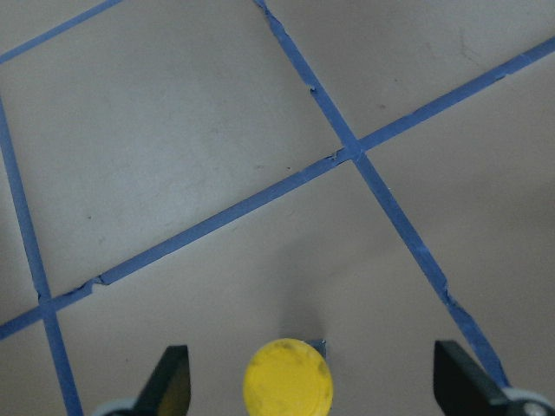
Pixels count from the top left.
Query: What's the depth to point x=473, y=192?
Result: 25.8cm
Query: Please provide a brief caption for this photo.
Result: Yellow object between gripper fingers, near blue lines
Query: Tell me how far into the scene the point located at x=288, y=380 sits, measured from the camera.
Result: 17.4cm
Query: Is it the case that point x=225, y=108 is closer to the camera than point x=456, y=146? Answer yes or no.
Result: no
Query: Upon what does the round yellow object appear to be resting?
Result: The round yellow object appears to be resting on a flat grey surface.
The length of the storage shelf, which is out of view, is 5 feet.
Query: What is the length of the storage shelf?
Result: The storage shelf is 5 feet long.
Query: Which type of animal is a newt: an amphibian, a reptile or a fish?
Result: A newt is an amphibian.
Query: distance from camera to point x=385, y=136?
Result: 28.1cm
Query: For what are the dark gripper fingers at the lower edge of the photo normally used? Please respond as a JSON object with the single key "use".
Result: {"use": "grasping and holding objects"}
